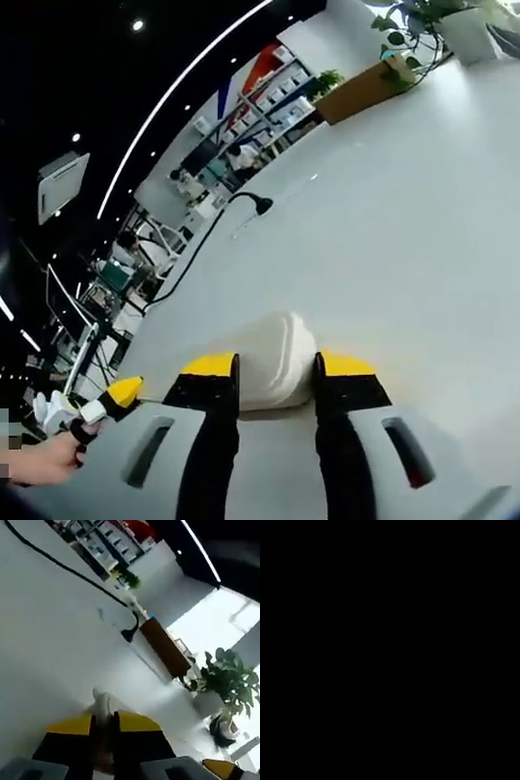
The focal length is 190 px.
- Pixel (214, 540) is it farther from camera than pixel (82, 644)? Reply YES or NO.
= YES.
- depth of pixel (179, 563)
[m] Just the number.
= 5.33
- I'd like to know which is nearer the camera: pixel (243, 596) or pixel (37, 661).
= pixel (37, 661)
